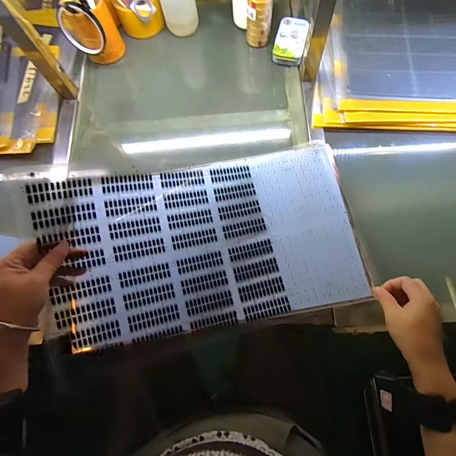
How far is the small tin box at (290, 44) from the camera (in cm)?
60.1
